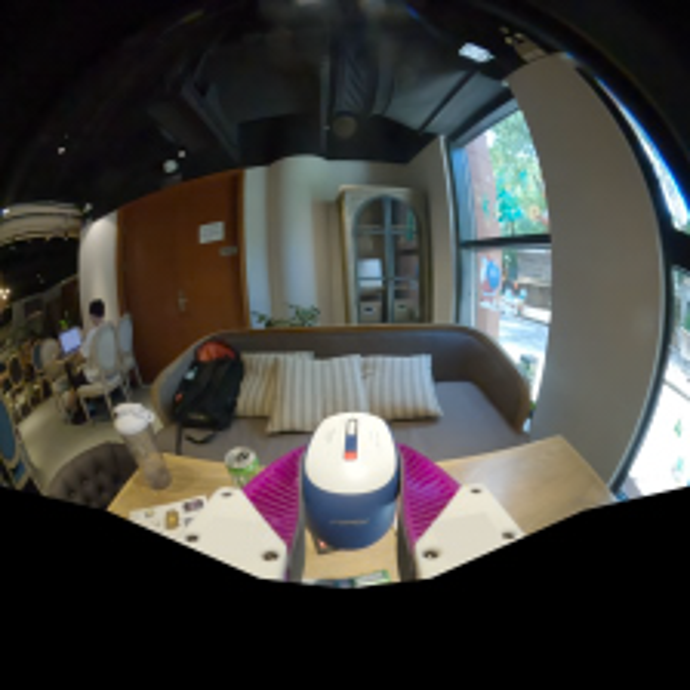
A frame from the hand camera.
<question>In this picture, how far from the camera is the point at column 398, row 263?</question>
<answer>252.0 cm</answer>
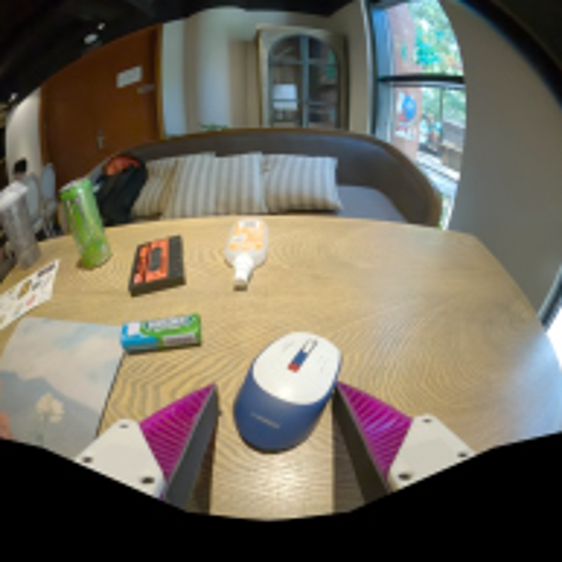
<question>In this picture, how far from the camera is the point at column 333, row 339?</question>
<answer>24.5 cm</answer>
